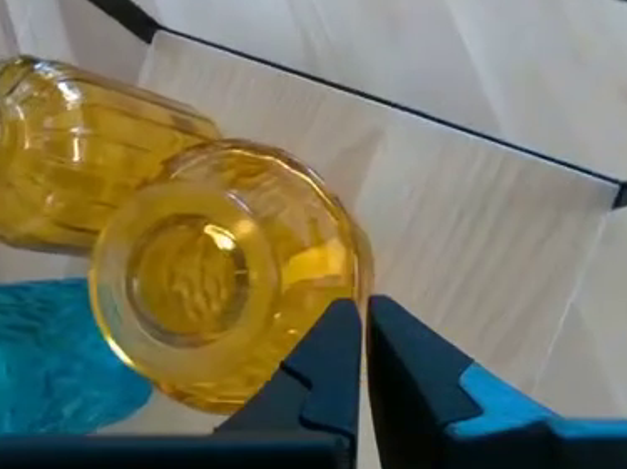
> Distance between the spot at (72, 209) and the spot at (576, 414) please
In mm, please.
About 213 mm
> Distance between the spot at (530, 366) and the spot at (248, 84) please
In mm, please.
About 154 mm
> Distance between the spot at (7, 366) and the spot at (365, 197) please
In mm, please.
About 132 mm
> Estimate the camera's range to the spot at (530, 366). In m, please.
About 0.194 m
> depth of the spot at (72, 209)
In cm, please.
About 14.5 cm
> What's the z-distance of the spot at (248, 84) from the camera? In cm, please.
About 22.2 cm
